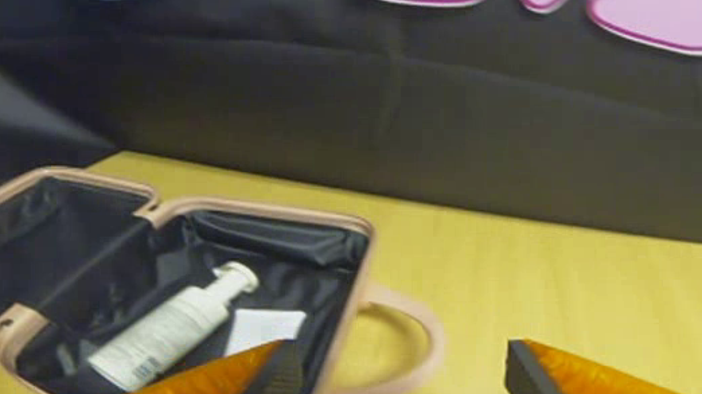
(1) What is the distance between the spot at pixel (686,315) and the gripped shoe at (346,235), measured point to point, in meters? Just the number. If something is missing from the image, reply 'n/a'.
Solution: n/a
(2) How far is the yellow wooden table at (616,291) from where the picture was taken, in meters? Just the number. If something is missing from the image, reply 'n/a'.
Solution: 0.376
